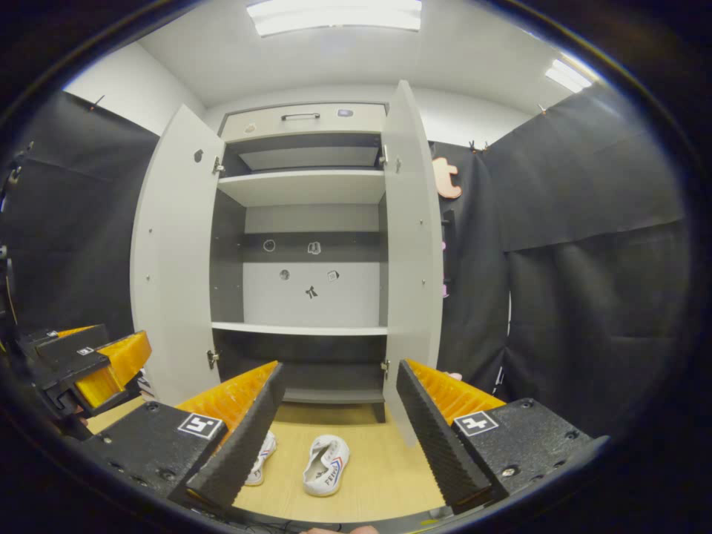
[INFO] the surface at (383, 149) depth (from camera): 57.7 cm
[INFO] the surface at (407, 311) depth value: 40.9 cm
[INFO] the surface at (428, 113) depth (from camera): 130.5 cm
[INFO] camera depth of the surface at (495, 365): 108.8 cm
